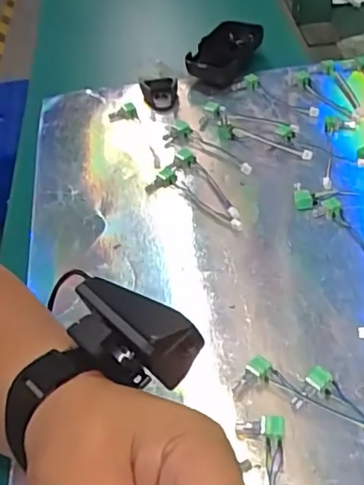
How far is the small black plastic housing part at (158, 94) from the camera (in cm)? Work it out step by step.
Endpoints: (139, 84), (177, 84)
Actual size: about 3.9 cm
Apparent size = 177 - 139 = 38 px
Focal length: about 560 px
Distance from the camera = focal length * actual size / apparent size = 560 * 3.9 / 38 = 57.5 cm
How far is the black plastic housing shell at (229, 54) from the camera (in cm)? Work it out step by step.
Endpoints: (257, 24), (203, 82)
Actual size: about 8.6 cm
Apparent size = sqrt((257 - 203)^2 + (82 - 24)^2) = 79 px
Distance from the camera = focal length * actual size / apparent size = 560 * 8.6 / 79 = 61.0 cm
